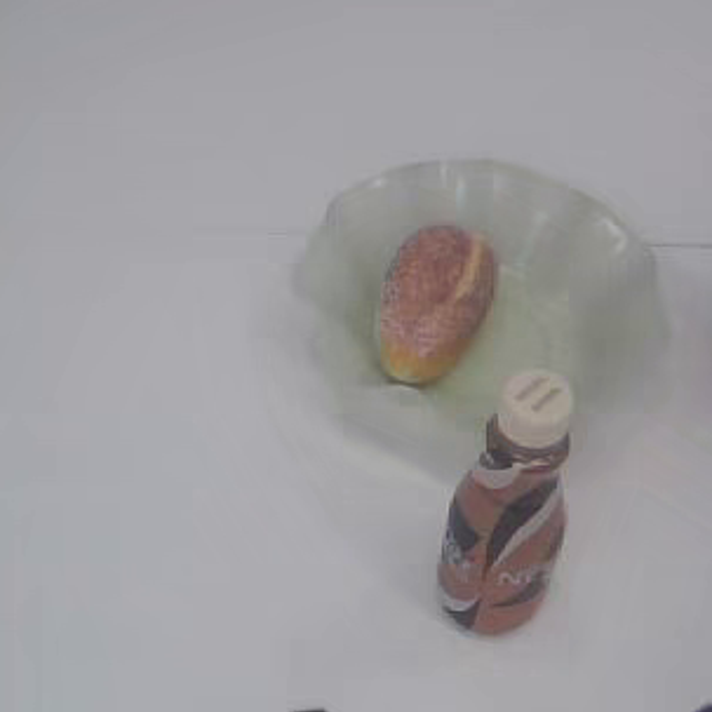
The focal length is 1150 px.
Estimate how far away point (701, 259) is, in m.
0.785
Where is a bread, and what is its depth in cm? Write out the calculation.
Pixel: (442, 273)
Endpoints: (402, 381), (462, 231)
Apparent size = sqrt((462 - 402)**2 + (381 - 231)**2) = 162 px
True size ~ 9.6 cm
Depth = focal length * true size / apparent size = 1150 * 9.6 / 162 = 68.1 cm
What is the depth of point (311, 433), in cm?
65.8
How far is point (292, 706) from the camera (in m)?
0.563
